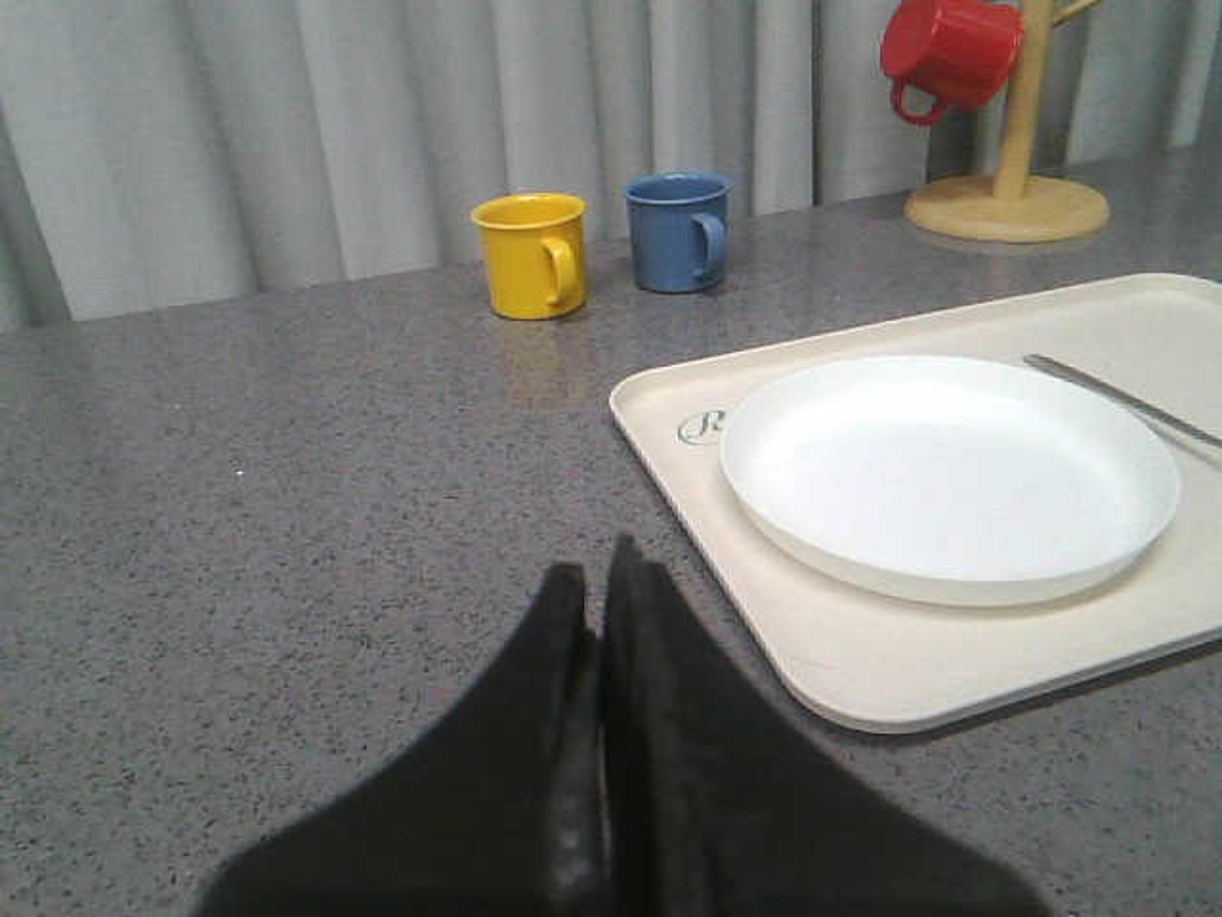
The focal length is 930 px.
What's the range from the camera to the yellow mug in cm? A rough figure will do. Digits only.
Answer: 60
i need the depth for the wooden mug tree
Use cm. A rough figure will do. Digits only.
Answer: 74
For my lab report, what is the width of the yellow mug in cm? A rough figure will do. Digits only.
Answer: 7
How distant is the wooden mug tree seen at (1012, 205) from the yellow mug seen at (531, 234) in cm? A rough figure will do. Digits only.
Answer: 39
